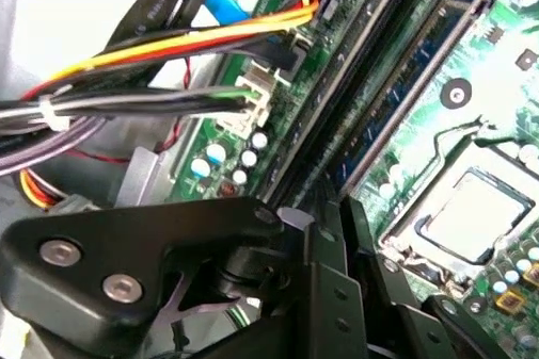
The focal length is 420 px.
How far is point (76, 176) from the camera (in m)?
0.201
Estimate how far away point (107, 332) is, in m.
0.069
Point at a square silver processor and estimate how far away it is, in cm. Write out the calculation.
Location: (485, 199)
Opposite edges: (430, 261), (515, 162)
Apparent span = √((515 - 430)² + (261 - 162)²) = 130 px
Real span ≈ 5.5 cm
Depth = focal length × real span / apparent span = 420 × 5.5 / 130 = 17.8 cm
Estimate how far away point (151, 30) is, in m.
0.108
